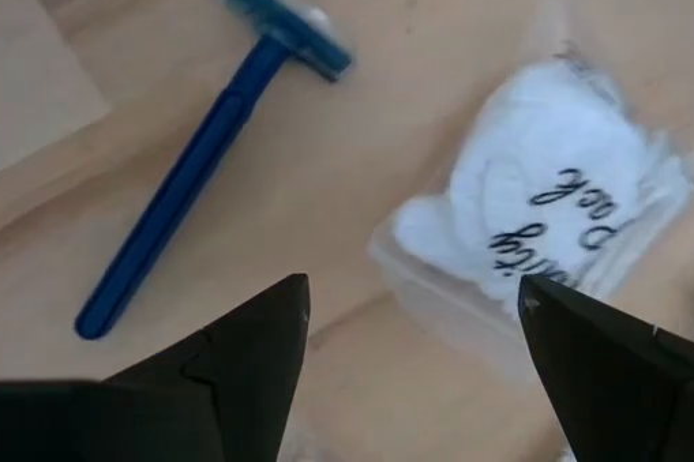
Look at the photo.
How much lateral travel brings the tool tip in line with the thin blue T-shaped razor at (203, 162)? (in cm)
left by 5.9

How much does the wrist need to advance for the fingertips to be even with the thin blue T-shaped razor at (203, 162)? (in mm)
26

